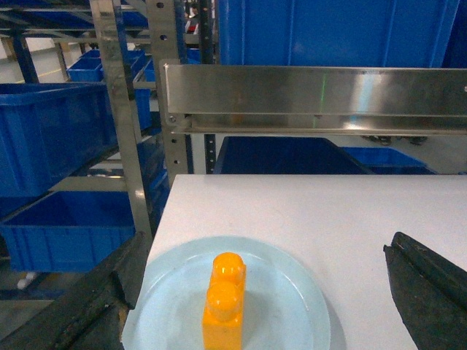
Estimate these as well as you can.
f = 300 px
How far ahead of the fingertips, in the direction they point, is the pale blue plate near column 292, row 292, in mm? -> approximately 115 millimetres
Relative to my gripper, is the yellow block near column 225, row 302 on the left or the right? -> left
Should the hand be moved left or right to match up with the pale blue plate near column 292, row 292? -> right
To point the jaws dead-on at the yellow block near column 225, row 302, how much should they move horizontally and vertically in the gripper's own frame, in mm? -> left: 19 millimetres, then down: 119 millimetres
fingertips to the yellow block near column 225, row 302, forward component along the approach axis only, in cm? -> approximately 6.7 centimetres
